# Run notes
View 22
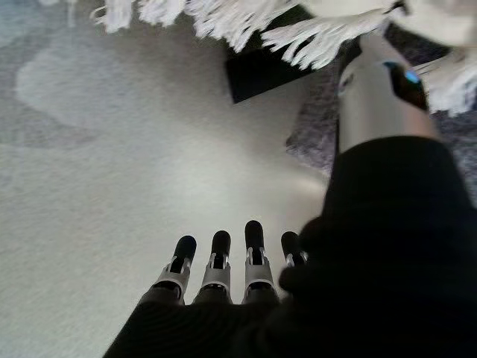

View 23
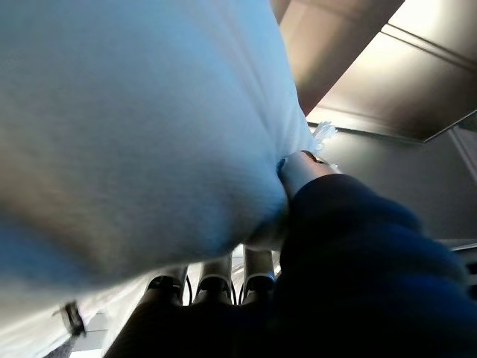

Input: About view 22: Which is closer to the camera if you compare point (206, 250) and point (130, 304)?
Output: point (130, 304)
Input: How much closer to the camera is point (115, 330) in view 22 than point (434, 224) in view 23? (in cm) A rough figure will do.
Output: 91 cm
